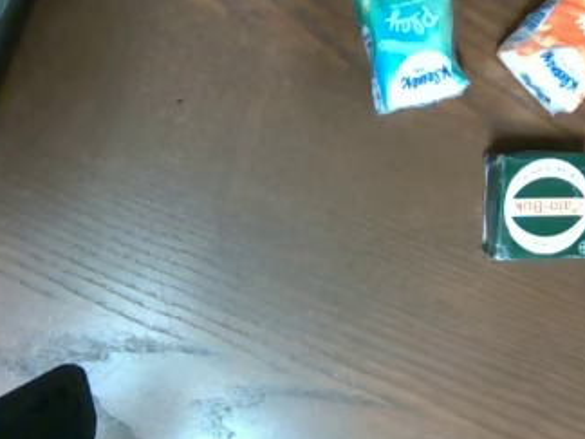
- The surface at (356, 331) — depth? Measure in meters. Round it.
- Maybe 0.35 m.
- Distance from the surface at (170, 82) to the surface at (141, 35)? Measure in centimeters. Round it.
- My estimate is 3 cm.
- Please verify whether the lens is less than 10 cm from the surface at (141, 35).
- No
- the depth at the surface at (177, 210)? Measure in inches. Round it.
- The surface at (177, 210) sits about 13 in away.
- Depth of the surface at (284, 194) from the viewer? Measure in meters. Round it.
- It's about 0.34 m away.
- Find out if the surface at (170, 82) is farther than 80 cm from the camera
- No
